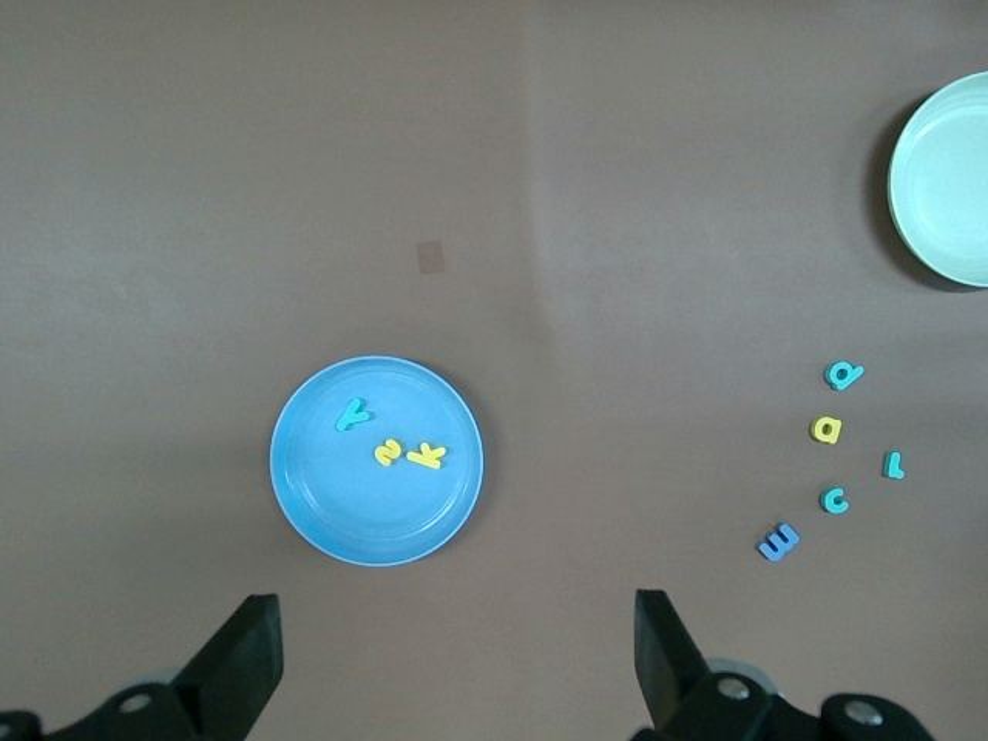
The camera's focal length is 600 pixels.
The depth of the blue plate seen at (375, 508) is 0.578 meters.
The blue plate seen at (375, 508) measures 0.197 meters across.
